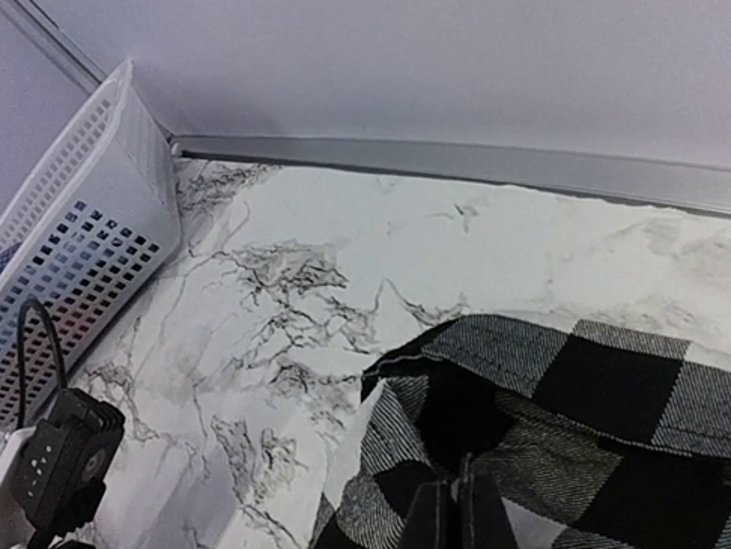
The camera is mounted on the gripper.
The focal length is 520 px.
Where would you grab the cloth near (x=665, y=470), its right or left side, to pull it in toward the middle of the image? left
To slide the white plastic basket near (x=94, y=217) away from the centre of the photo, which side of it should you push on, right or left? right
